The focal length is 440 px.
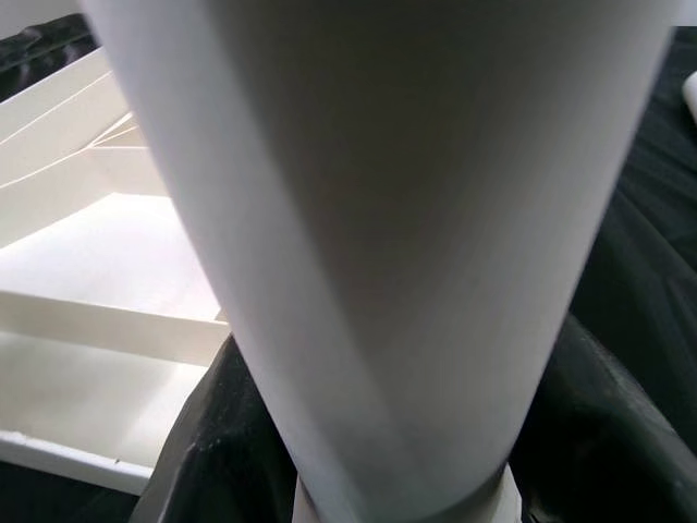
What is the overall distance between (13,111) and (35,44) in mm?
148

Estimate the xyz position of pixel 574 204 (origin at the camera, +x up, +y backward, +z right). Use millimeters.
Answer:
(6, -49, 25)

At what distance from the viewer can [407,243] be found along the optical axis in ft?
0.151

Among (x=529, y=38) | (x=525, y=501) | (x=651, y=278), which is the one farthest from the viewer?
(x=651, y=278)

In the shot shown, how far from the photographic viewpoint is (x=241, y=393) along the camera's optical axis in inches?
2.39

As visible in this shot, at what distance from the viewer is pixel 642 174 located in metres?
0.244

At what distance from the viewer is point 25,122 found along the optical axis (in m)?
0.314

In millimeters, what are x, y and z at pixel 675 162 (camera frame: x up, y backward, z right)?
(54, -256, 190)

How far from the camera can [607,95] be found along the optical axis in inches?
1.68

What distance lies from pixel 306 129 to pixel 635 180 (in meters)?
0.257

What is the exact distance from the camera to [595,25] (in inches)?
1.49

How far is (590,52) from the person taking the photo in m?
0.039

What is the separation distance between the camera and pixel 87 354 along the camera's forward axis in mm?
217

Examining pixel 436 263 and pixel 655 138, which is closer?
pixel 436 263

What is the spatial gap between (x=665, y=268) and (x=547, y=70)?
187 millimetres

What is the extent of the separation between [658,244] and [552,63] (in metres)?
0.199

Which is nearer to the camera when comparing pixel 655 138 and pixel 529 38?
pixel 529 38

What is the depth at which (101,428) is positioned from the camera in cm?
18.3

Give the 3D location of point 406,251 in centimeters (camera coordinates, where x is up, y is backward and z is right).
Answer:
(0.0, -4.7, 0.6)

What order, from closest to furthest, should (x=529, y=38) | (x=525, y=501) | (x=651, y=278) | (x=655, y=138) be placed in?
(x=529, y=38) → (x=525, y=501) → (x=651, y=278) → (x=655, y=138)

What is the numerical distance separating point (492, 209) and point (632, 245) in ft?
0.611

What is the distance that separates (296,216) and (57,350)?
230mm

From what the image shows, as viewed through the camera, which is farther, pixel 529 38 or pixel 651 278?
pixel 651 278
